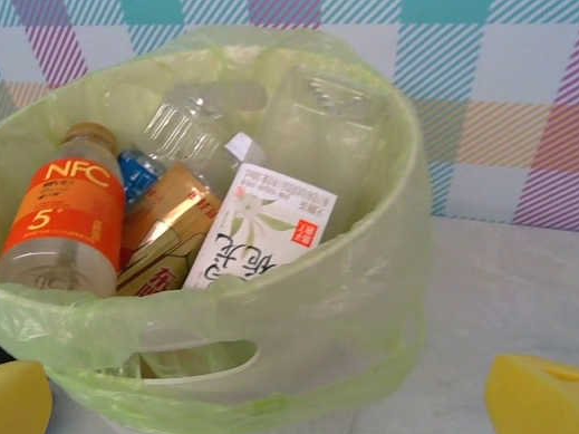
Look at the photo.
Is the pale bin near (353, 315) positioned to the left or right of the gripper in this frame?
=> right
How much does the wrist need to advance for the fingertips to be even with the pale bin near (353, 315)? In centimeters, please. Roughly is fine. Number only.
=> 8
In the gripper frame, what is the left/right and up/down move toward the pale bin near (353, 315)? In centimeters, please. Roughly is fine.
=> right: 4 / down: 4
